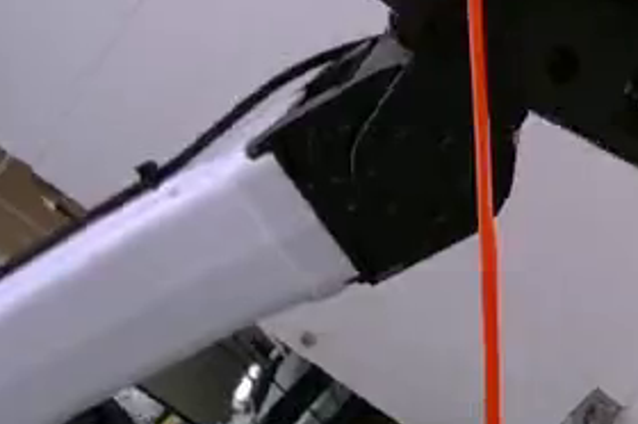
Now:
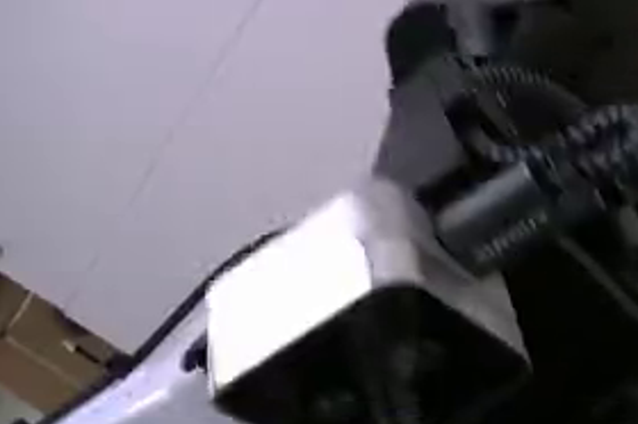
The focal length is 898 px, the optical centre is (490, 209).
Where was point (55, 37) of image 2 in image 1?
out of view
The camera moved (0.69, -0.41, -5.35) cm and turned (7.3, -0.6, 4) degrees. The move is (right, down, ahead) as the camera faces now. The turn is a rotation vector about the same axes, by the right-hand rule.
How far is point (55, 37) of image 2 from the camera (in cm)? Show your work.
Match in image 1: out of view, so can't triangulate
Estimated depth ≈ 83.4 cm
